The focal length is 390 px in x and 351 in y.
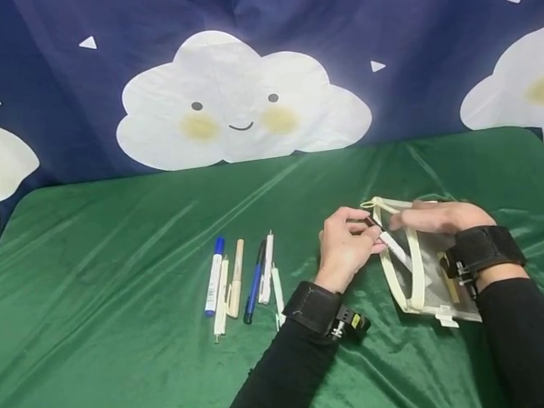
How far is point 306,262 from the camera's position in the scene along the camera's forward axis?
0.601m

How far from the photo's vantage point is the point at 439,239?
53.5 cm

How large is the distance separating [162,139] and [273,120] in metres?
0.207

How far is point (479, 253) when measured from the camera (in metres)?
0.432

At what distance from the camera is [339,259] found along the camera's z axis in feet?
1.572

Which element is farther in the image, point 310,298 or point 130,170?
point 130,170

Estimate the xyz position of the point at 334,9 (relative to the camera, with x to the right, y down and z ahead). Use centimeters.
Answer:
(9.1, -31.4, 54.8)

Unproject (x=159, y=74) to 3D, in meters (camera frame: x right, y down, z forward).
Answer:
(-0.181, -0.231, 0.616)

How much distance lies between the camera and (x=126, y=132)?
0.693 metres

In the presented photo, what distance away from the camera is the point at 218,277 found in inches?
23.41

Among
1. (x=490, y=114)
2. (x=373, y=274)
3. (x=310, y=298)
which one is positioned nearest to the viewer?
(x=310, y=298)

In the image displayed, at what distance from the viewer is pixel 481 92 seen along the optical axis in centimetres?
68.8

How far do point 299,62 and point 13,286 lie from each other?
0.596 meters

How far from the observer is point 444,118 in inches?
28.58

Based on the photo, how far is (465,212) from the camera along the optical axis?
47.1 centimetres

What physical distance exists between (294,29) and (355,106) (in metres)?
0.191

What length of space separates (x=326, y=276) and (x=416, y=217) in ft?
0.486

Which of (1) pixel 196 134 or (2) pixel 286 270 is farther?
(1) pixel 196 134

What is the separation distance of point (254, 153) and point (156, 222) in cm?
23.1

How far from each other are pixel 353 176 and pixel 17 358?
58.9 centimetres

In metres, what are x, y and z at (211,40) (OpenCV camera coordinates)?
(-0.089, -0.267, 0.562)

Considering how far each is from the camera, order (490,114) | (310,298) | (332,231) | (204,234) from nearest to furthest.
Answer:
(310,298), (332,231), (204,234), (490,114)

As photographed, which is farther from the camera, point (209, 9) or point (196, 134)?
point (196, 134)
